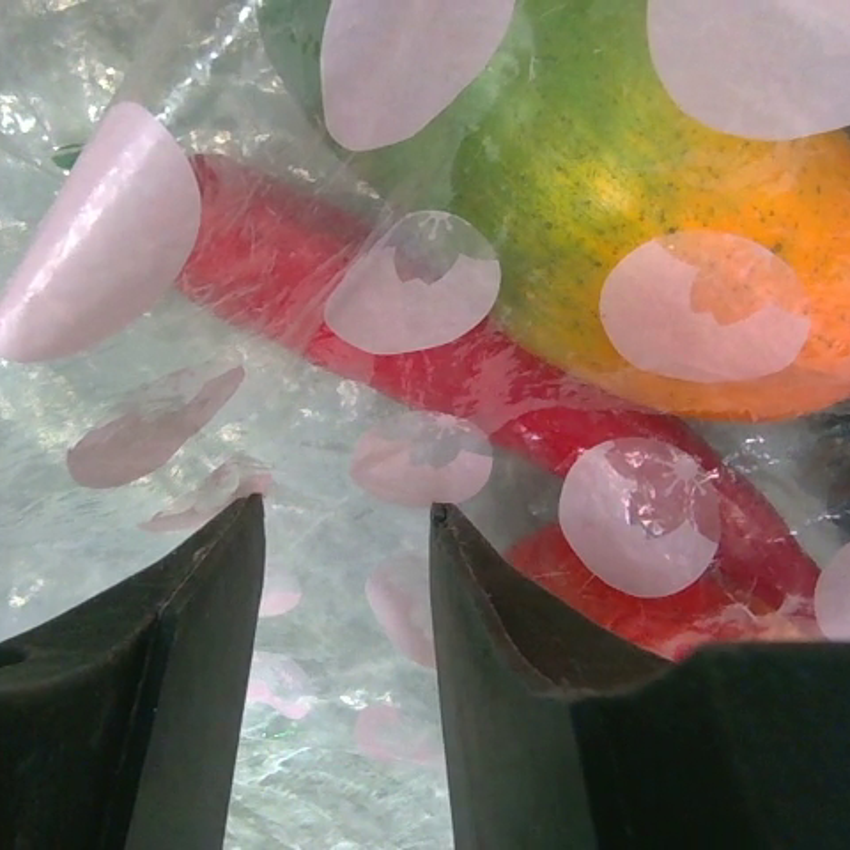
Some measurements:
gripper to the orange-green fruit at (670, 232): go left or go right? Right.
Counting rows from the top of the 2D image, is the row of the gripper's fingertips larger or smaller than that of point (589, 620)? Smaller.
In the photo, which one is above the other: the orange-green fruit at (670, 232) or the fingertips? The orange-green fruit at (670, 232).
